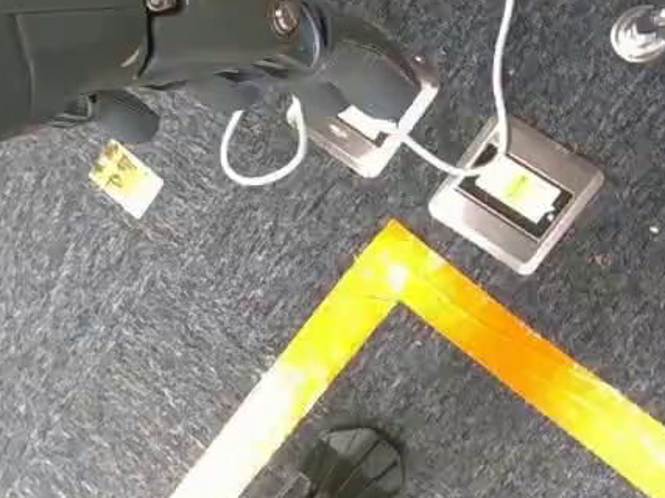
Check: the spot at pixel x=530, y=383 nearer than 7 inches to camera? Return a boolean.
False

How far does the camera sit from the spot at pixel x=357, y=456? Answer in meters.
0.461 meters

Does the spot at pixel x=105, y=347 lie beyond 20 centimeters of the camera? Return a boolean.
True

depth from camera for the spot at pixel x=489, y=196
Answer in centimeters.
45.5 centimeters

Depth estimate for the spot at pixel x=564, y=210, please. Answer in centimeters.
44.7 centimeters

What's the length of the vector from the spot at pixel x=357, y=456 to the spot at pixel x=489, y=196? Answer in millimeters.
196 millimeters

